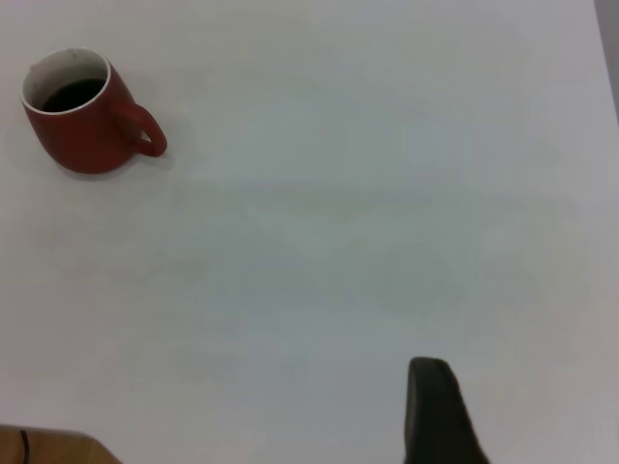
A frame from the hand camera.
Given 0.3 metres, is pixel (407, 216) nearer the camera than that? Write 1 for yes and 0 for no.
0
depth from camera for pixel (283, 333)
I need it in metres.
0.498 metres or so.
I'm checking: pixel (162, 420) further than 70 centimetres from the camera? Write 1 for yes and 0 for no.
0
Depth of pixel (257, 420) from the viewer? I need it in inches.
18.3 inches, roughly.
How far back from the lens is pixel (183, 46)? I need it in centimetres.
Approximately 65.7 centimetres.
